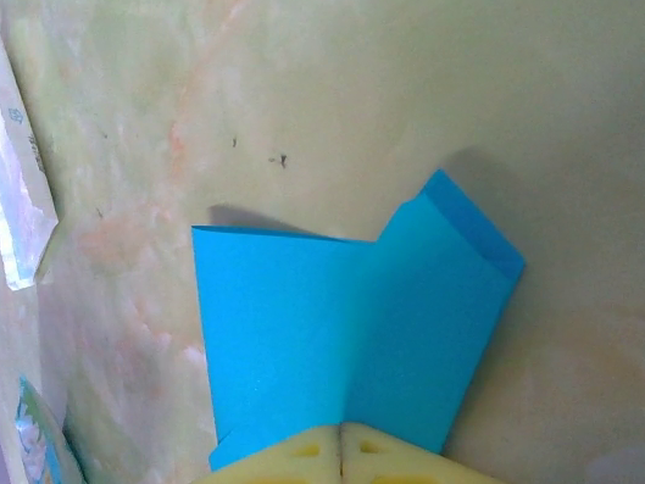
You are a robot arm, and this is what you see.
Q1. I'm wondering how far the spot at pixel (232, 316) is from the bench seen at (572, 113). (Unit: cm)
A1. roughly 8.2 cm

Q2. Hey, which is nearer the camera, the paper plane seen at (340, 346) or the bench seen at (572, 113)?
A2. Should be the bench.

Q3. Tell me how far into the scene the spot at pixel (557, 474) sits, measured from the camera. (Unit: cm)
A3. Roughly 6.4 cm from the viewpoint.

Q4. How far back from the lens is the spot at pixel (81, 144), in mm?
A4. About 176 mm from the camera.

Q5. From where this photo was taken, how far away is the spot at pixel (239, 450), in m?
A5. It's 0.118 m away.

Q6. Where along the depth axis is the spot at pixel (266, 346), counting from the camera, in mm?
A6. The spot at pixel (266, 346) sits about 103 mm away.

